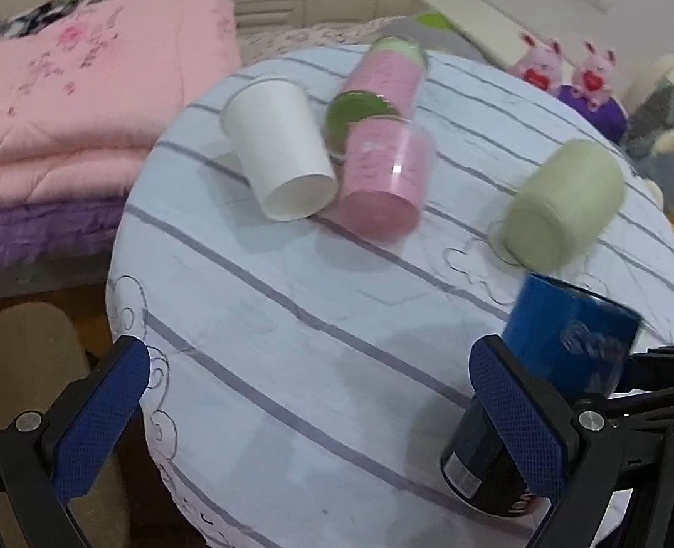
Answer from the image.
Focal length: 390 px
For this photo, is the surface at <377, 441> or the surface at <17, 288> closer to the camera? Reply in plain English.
Weighing the surface at <377, 441> against the surface at <17, 288> for camera distance, the nearer is the surface at <377, 441>.
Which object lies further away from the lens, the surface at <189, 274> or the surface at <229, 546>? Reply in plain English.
Comparing the surface at <229, 546> and the surface at <189, 274>, the more distant object is the surface at <189, 274>.
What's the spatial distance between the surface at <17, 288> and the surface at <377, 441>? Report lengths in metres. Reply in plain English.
The surface at <377, 441> lies at a distance from the surface at <17, 288> of about 1.121 m.
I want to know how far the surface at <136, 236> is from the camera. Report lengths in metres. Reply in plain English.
The surface at <136, 236> lies at roughly 0.249 m from the camera.
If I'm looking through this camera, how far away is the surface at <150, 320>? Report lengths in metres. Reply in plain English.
The surface at <150, 320> lies at roughly 0.216 m from the camera.
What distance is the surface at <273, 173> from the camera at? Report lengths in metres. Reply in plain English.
The surface at <273, 173> appears at a camera distance of 0.229 m.
